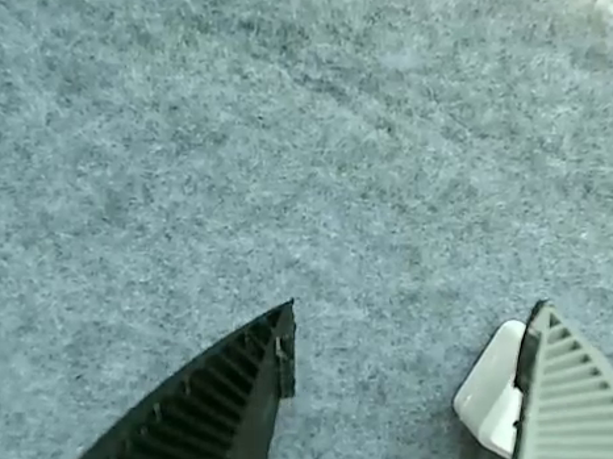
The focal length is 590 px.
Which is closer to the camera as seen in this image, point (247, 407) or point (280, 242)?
point (247, 407)

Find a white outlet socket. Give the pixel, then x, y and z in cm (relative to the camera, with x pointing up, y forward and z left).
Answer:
(487,401), at (-4.0, 13.7, -4.2)

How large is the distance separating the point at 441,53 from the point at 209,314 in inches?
3.30

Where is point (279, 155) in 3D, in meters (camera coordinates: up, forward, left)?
(0.017, 0.142, 0.006)

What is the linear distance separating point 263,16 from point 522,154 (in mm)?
69

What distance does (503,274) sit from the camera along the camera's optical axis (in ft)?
0.480

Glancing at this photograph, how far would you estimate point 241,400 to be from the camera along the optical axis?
102 millimetres

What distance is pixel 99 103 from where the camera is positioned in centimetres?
14.0

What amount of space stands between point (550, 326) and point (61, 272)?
111 millimetres

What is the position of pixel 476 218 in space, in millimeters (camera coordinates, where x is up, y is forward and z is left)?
(3, 144, -42)

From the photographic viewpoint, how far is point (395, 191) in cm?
14.3

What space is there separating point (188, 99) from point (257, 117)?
0.016 metres

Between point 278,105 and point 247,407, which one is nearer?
point 247,407

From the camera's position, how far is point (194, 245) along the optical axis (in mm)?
145

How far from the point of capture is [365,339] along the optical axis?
148 mm

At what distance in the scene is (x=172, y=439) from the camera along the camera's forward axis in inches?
3.59

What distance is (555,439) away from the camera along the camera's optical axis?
89 millimetres
